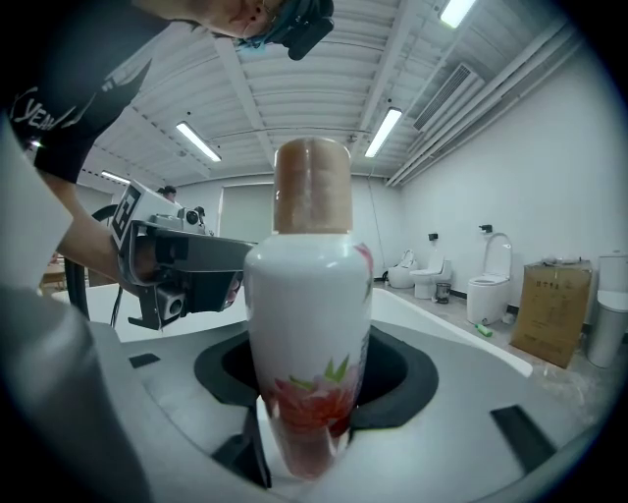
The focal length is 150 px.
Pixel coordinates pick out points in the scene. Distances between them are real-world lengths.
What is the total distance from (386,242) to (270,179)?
378.4 cm

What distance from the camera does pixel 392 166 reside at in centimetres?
351.0

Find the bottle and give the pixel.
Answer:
[309, 325]

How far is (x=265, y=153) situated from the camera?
125.55 inches

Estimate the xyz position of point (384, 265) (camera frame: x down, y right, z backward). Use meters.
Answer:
(0.370, 1.873, -3.846)

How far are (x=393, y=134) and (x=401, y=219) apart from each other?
7.522ft

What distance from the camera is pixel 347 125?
2.28 metres

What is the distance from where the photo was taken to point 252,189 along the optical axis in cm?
406.0

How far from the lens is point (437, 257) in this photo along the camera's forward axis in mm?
2334

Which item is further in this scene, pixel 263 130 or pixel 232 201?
pixel 232 201

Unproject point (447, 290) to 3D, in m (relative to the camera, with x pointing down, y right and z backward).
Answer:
(0.621, 2.156, -1.910)

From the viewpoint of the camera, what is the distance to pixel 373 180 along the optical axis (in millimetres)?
3916

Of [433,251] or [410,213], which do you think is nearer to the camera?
[433,251]

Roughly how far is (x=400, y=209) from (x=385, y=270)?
182.7 cm

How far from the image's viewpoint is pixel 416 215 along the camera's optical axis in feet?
10.82

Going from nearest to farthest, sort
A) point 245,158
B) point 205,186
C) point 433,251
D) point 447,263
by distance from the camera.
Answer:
point 447,263
point 433,251
point 245,158
point 205,186

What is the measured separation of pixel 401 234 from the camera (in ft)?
12.63

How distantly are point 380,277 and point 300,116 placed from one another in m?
4.10
